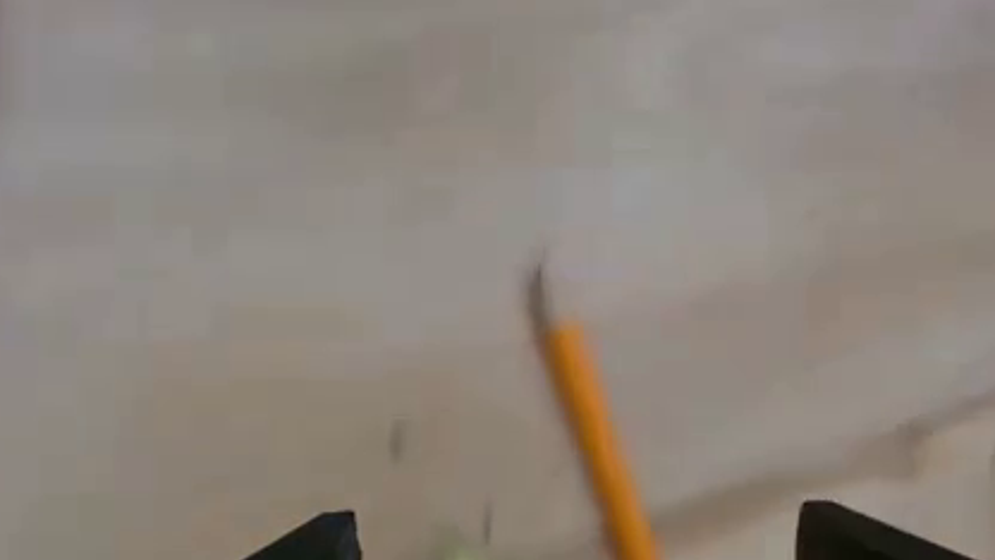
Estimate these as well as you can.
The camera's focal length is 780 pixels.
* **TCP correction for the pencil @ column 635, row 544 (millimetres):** right by 19, then down by 36
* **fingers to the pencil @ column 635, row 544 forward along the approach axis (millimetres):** 57
